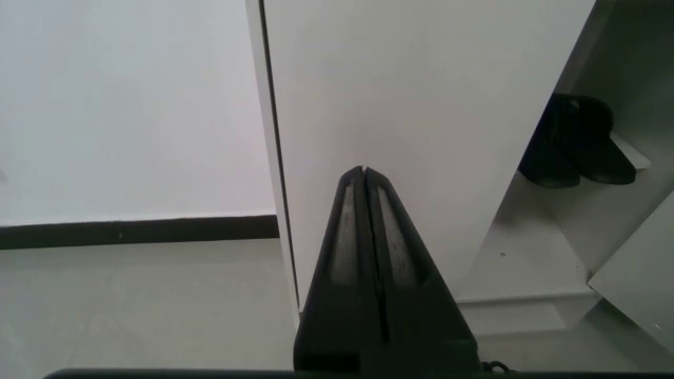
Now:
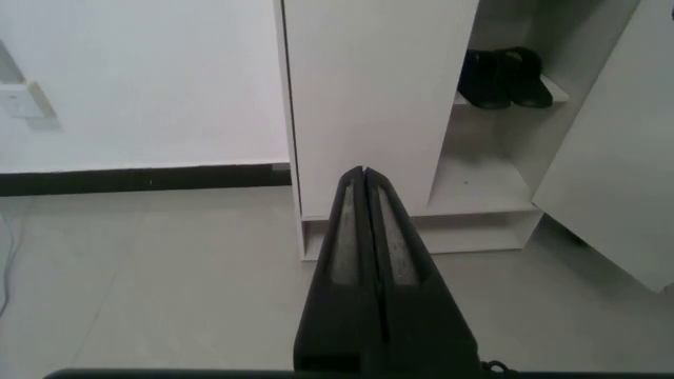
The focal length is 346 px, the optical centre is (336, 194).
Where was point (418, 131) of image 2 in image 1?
[453, 221]
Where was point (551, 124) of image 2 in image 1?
[620, 193]
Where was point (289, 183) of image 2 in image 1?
[284, 236]
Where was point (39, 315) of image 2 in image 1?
out of view
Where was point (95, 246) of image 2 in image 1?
[48, 321]
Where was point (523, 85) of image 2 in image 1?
[592, 150]
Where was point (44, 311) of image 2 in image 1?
out of view
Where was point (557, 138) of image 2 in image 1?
[631, 214]
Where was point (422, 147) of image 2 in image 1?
[457, 238]
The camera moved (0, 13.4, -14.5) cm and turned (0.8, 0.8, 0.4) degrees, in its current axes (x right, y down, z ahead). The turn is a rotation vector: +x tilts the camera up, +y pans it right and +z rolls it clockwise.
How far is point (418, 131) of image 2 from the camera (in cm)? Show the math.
In image 1: (453, 221)
Lens distortion: small
Without the rotation = (453, 221) rotated by (-0.8, -0.8, -0.4) degrees = (448, 225)
Parallax in y = 225 - 131 = 94 px
Pixels from centre = 225 - 194 = 31 px
Depth = (focal length * move down - pixels from centre * move ahead) / parallax = (346 * 13.4 - 31 * (-14.5)) / 94 = (4636.4 - (-449.5)) / 94 = 5085.9 / 94 = 54.1 cm
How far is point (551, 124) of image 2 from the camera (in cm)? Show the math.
In image 1: (620, 193)
Lens distortion: small
Without the rotation = (620, 193) rotated by (-0.8, -0.8, -0.4) degrees = (612, 196)
Parallax in y = 196 - 124 = 72 px
Pixels from centre = 196 - 194 = 2 px
Depth = (focal length * move down - pixels from centre * move ahead) / parallax = (346 * 13.4 - 2 * (-14.5)) / 72 = (4636.4 - (-29)) / 72 = 4665.4 / 72 = 64.8 cm
